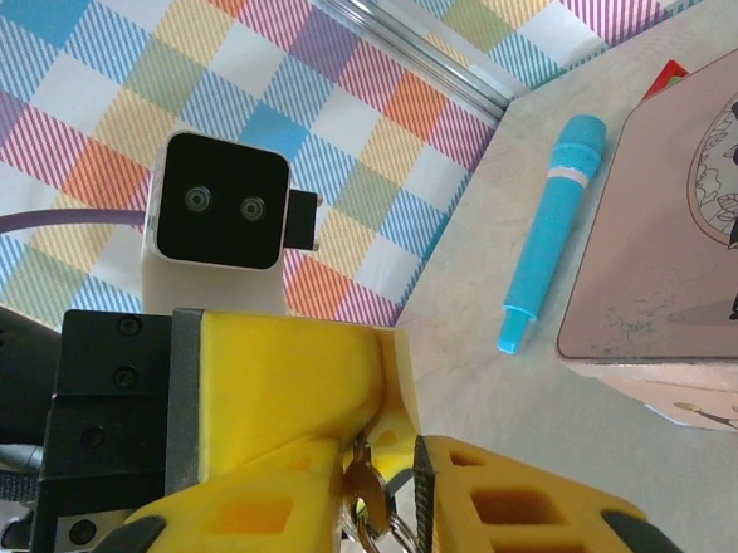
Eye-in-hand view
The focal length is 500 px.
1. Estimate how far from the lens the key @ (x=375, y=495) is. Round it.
approximately 9 centimeters
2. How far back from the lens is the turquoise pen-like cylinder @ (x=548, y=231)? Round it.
approximately 44 centimeters
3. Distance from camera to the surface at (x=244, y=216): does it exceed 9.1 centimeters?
yes
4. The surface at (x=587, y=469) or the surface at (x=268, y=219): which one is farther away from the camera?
the surface at (x=587, y=469)
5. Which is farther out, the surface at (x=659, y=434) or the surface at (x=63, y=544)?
the surface at (x=659, y=434)
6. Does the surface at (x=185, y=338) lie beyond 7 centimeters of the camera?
yes
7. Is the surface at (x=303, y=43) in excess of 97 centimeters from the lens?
no
